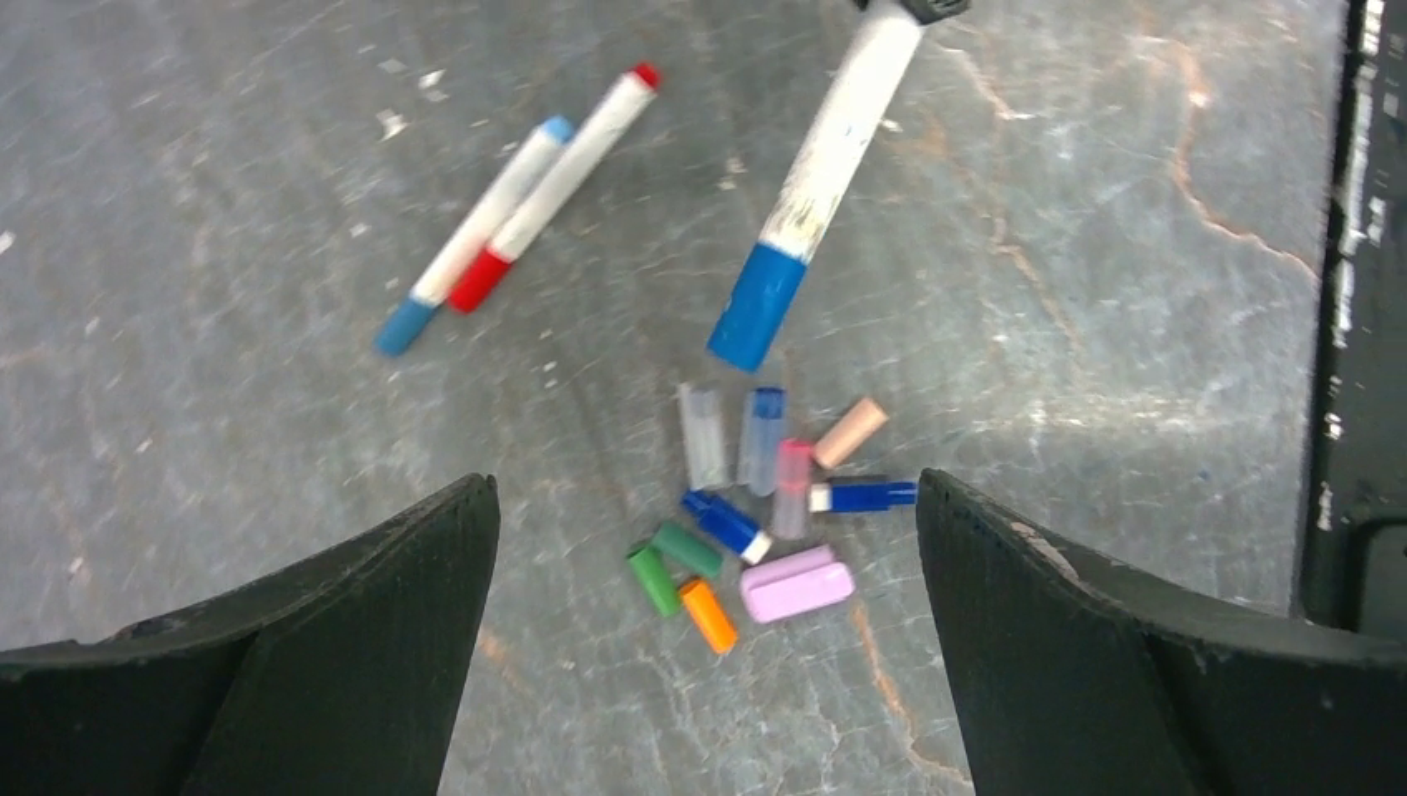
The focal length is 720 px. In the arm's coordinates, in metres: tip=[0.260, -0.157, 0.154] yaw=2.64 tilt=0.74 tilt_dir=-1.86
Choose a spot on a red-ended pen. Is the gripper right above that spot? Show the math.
Red-ended pen: at (632, 92)
Going straight down, the gripper lands at: (775, 392)
Offset right in the image ≈ -0.053 m
Offset up in the image ≈ 0.113 m
Image right, in the arm's axes = (cos(yaw), sin(yaw)) = (cos(2.64), sin(2.64)) = (-0.877, 0.481)
Image up, in the arm's axes = (-sin(yaw), cos(yaw)) = (-0.481, -0.877)
Move = offset right * image right + offset up * image up = -0.053 * (-0.877, 0.481) + 0.113 * (-0.481, -0.877) = (-0.008, -0.125) m
Target = tip + move = (0.260, -0.157) + (-0.008, -0.125) = (0.252, -0.282) m
Length of the move = sqrt((-0.008)^2 + (-0.125)^2) = 0.125 m
Lined up (within 0.02 m)? 0.125 >= 0.02, so no
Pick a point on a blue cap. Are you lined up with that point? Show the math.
Blue cap: at (769, 281)
Going straight down, the gripper lands at: (775, 392)
Offset right in the image ≈ 0.010 m
Offset up in the image ≈ 0.043 m
Image right, in the arm's axes = (cos(yaw), sin(yaw)) = (cos(2.64), sin(2.64)) = (-0.877, 0.481)
Image up, in the arm's axes = (-sin(yaw), cos(yaw)) = (-0.481, -0.877)
Move = offset right * image right + offset up * image up = 0.010 * (-0.877, 0.481) + 0.043 * (-0.481, -0.877) = (-0.029, -0.033) m
Target = tip + move = (0.260, -0.157) + (-0.029, -0.033) = (0.231, -0.190) m
Length of the move = sqrt((-0.029)^2 + (-0.033)^2) = 0.044 m
Lined up (within 0.02 m)? 0.044 >= 0.02, so no
